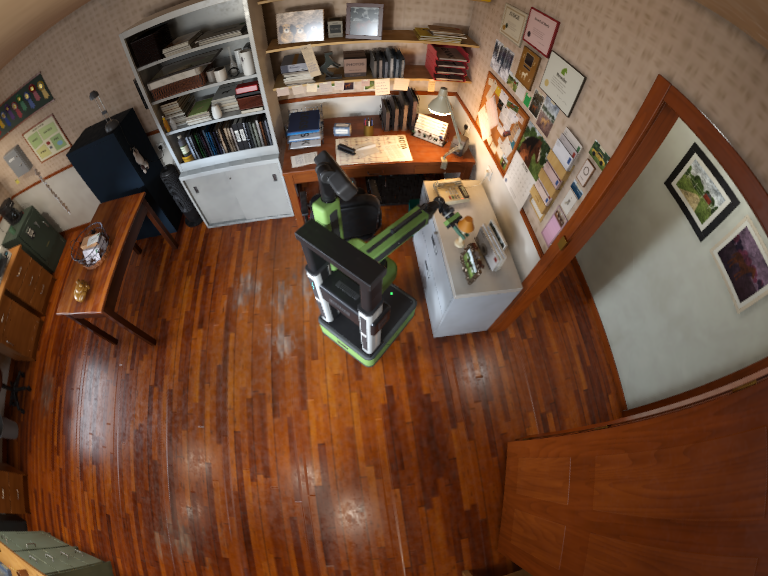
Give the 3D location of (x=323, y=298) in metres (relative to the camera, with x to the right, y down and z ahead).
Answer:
(-0.343, 0.059, 1.778)

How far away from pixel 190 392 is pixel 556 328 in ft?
10.03

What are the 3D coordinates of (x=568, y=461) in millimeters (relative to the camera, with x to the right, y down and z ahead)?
(903, 849, 1211)

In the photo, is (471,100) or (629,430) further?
(471,100)

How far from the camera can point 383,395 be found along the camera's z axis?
7.107 ft

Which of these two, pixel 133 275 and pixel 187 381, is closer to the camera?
pixel 187 381

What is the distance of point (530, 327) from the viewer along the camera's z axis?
2443mm

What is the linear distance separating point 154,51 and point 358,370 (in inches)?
106.33

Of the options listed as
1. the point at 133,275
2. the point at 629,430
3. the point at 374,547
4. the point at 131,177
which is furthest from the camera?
the point at 133,275

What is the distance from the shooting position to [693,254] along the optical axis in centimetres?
136.2

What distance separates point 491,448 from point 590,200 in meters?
1.76

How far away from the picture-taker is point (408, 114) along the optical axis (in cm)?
238.9

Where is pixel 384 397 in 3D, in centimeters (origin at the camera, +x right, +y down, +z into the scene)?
(0.4, 77.5, 216.0)

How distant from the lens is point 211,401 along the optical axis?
2.06m

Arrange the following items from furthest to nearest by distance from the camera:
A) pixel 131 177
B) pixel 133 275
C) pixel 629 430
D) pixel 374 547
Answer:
pixel 133 275, pixel 131 177, pixel 374 547, pixel 629 430

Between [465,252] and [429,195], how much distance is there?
554 mm

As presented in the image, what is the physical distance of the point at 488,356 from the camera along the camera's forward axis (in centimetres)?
232.2

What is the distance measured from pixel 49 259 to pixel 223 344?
3091 millimetres

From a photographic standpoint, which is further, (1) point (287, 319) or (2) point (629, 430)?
(1) point (287, 319)

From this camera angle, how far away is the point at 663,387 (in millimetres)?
1640

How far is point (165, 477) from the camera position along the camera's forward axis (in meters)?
1.73

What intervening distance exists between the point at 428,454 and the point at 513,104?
2316mm

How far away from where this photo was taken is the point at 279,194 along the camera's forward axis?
2636mm
